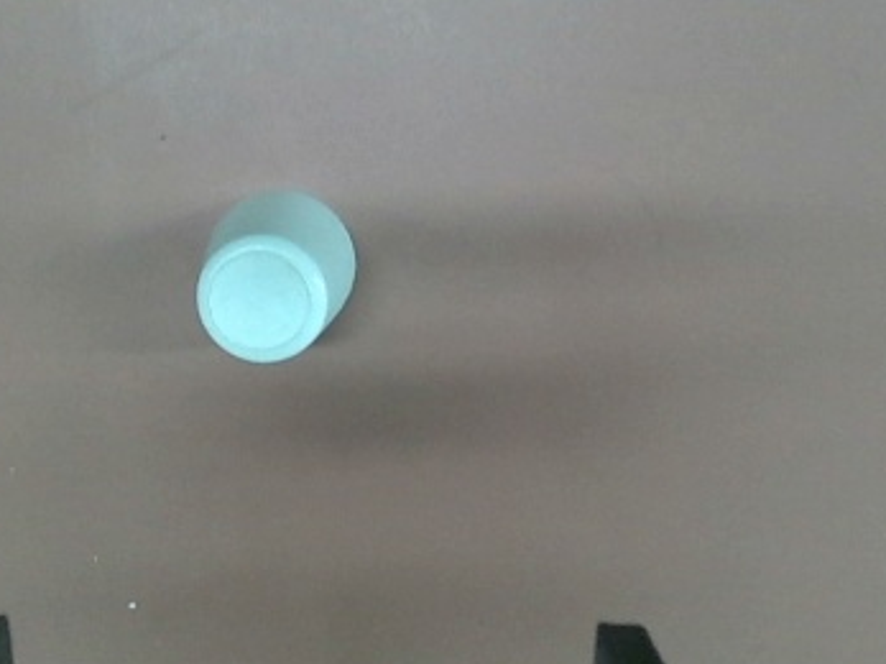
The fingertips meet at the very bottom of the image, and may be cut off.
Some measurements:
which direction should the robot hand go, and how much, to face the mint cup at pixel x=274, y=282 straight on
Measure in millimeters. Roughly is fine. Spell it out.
left thirty-one millimetres, then up thirty-two millimetres
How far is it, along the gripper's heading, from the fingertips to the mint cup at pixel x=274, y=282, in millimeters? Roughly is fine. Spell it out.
two hundred sixty-two millimetres
